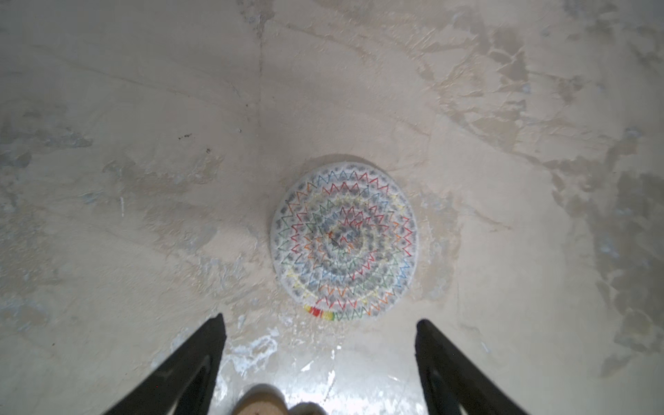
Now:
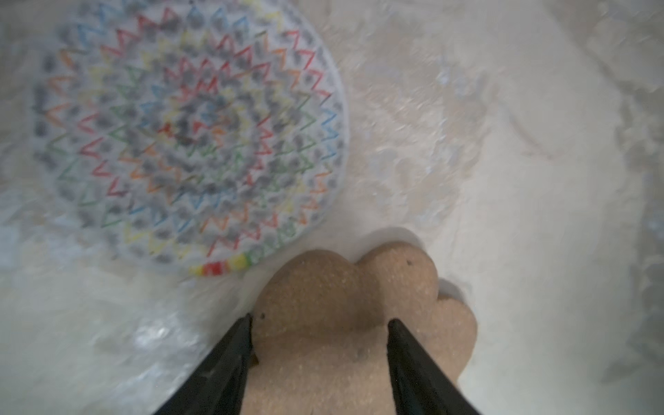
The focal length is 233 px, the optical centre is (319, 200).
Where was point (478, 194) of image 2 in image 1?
[466, 267]
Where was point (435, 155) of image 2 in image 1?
[431, 251]
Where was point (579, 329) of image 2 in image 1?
[569, 339]
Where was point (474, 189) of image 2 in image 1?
[462, 264]
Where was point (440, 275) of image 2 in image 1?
[454, 327]
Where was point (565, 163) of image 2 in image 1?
[521, 228]
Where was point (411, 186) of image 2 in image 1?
[421, 275]
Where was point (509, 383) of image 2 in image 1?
[525, 390]
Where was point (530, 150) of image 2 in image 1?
[494, 228]
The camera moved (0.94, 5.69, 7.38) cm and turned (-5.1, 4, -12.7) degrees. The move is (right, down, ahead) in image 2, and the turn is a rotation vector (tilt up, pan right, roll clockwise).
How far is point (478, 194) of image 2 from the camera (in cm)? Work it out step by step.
Match in image 1: (466, 267)
Lens distortion: small
With the camera's turn undone = (466, 267) rotated by (5.1, -4, 12.7) degrees = (426, 270)
Shift in y = 270 - 194 = 76 px
Pixels from centre = 270 - 200 = 70 px
Depth = (focal length * move down - pixels from centre * move ahead) / shift = (233 * 5.69 - 70 * 7.38) / 76 = (1325.77 - 516.6) / 76 = 809.17 / 76 = 10.6 cm
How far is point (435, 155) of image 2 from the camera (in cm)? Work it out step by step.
Match in image 1: (431, 251)
Lens distortion: small
With the camera's turn undone = (431, 251) rotated by (5.1, -4, 12.7) degrees = (399, 249)
Shift in y = 249 - 155 = 94 px
Pixels from centre = 249 - 200 = 49 px
Depth = (focal length * move down - pixels from centre * move ahead) / shift = (233 * 5.69 - 49 * 7.38) / 94 = (1325.77 - 361.62) / 94 = 964.15 / 94 = 10.3 cm
